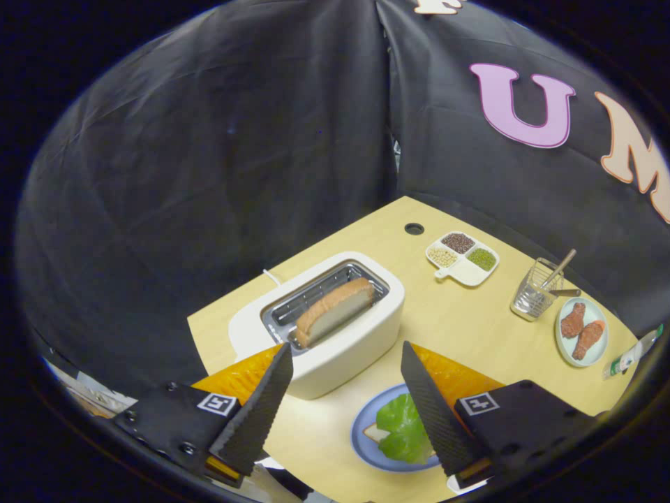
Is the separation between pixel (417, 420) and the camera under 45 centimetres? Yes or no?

Yes

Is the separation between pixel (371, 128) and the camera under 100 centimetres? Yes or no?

Yes

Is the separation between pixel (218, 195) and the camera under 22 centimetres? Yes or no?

No

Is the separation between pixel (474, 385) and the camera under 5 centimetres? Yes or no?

No

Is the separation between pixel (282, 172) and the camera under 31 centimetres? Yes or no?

No

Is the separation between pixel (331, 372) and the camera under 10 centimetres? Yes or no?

No

